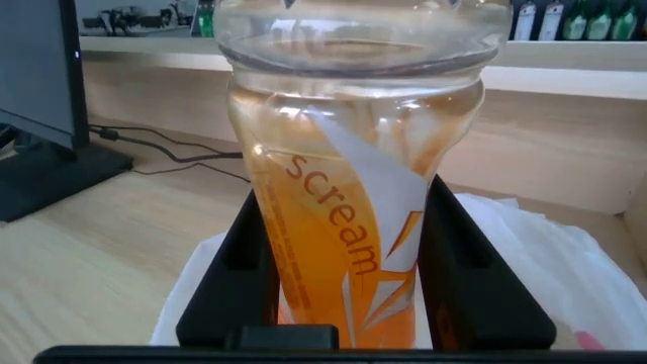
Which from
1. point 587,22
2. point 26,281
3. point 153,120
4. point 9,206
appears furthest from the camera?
point 587,22

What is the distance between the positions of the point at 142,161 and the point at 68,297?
0.806 feet

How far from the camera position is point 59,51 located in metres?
0.301

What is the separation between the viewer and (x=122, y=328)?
0.242 meters

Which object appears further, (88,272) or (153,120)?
(153,120)

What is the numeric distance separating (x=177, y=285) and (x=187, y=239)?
2.33 inches

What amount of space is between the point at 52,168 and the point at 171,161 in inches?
6.26

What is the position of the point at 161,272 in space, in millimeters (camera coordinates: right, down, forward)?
(-141, 77, 287)

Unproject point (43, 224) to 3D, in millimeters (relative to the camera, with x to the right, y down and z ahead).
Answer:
(-303, 43, 354)

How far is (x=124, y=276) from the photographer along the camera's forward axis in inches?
11.23

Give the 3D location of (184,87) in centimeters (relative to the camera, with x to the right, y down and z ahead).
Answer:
(-22.0, -15.7, 52.1)

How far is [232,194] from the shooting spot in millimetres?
385

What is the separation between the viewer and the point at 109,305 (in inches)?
10.21

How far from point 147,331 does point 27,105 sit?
29.0cm

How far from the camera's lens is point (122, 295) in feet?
0.877

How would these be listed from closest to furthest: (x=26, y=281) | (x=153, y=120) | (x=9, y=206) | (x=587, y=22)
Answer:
(x=26, y=281) → (x=9, y=206) → (x=153, y=120) → (x=587, y=22)

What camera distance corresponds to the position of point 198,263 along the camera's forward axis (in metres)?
0.291

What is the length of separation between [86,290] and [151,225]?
86 millimetres

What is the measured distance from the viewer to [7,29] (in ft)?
1.073

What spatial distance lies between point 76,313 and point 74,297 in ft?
0.064

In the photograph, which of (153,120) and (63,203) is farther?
(153,120)

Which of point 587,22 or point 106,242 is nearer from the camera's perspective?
point 106,242

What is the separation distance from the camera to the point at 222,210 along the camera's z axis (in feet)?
1.177
